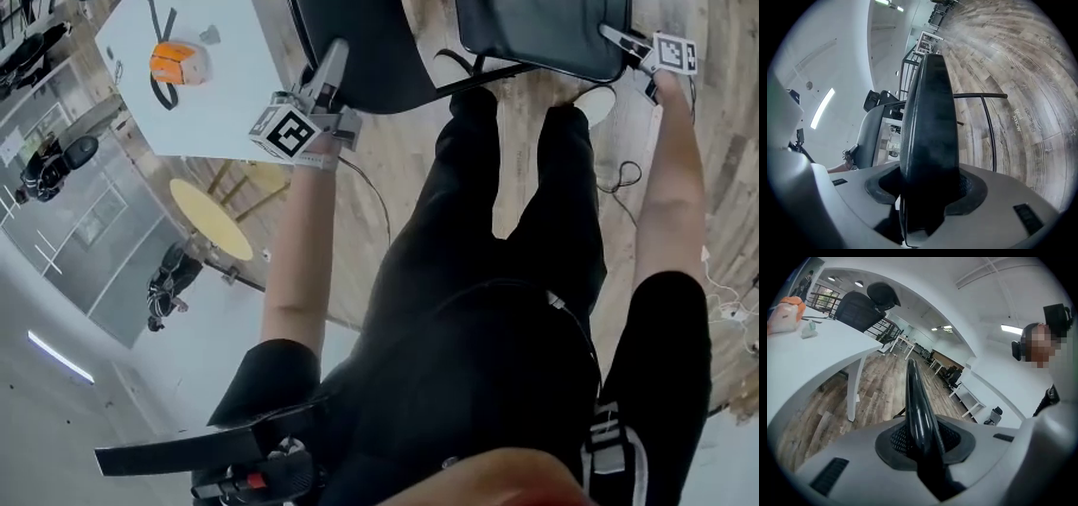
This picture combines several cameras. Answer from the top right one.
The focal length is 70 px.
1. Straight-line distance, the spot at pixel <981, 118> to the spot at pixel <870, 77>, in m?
3.510 meters
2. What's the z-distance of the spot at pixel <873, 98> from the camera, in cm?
86.7 centimeters
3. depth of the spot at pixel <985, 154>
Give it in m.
0.386 meters
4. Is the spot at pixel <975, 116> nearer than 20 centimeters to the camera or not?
no
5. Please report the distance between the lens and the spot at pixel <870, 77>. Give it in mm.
2191 millimeters
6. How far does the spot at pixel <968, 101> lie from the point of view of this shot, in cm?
59.6 centimeters
